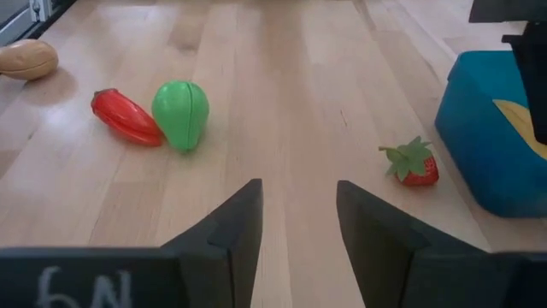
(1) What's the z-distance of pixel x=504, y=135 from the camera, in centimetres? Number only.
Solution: 18.1
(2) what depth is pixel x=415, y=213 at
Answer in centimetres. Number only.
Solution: 21.3
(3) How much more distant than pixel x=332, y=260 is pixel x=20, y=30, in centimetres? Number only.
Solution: 21.4
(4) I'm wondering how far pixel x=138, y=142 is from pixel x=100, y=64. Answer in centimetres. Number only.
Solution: 16.7
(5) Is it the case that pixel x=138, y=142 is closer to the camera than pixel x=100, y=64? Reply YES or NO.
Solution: YES
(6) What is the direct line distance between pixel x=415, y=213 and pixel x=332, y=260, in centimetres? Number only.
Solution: 7.9
